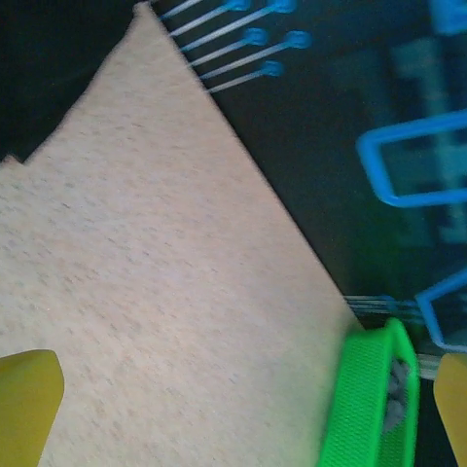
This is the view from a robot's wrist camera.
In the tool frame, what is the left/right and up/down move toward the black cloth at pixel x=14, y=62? 14.5 cm left, then 6.1 cm up.
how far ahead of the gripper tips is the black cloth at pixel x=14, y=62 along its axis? 18.2 cm.
